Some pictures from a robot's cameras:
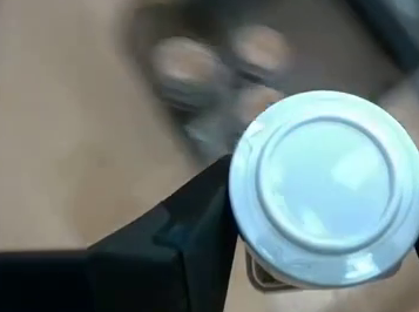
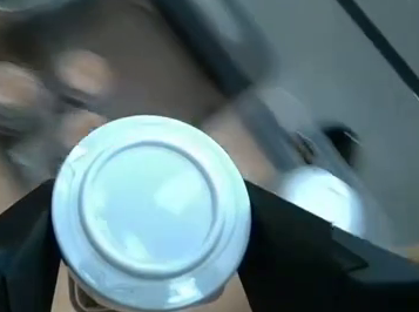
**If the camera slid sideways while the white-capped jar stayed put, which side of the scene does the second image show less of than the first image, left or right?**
Left.

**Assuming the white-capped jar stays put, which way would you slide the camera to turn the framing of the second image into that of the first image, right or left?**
Left.

